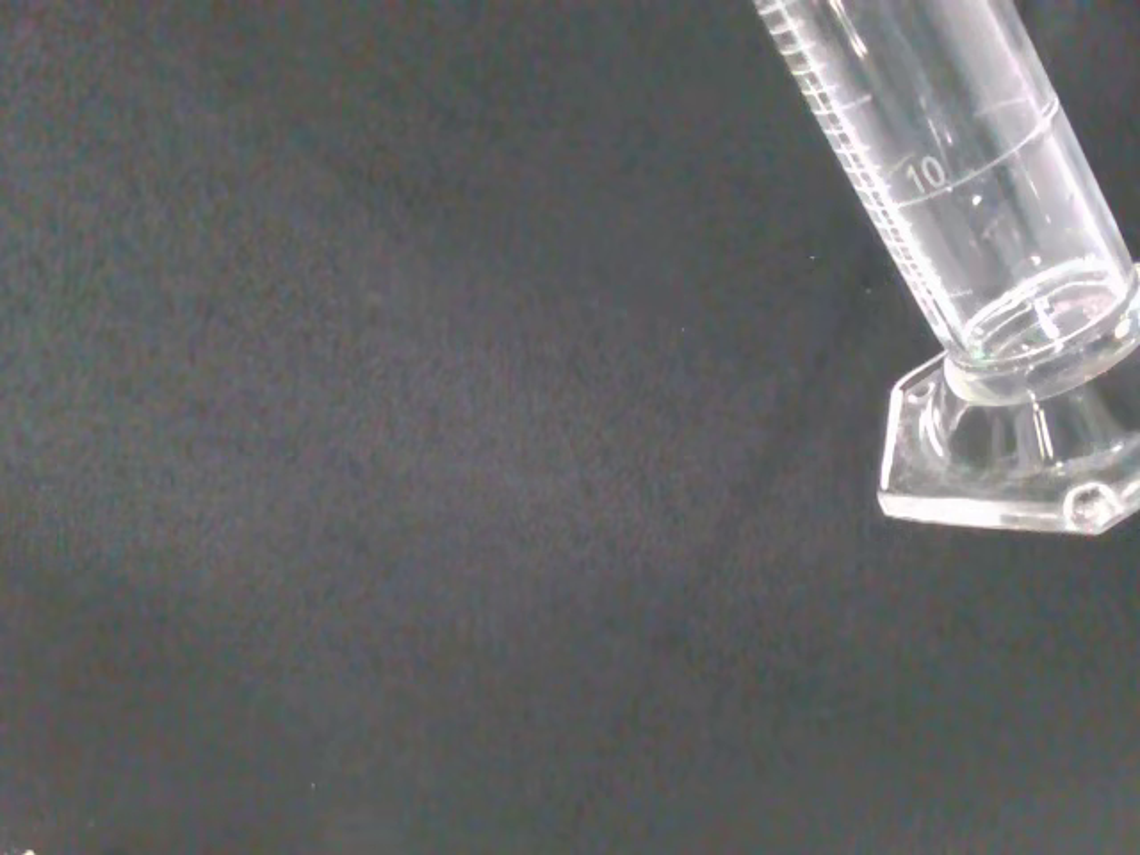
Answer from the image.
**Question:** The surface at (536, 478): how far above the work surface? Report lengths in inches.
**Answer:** 0.0 inches.

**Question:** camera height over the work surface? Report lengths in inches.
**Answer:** 11.3 inches.

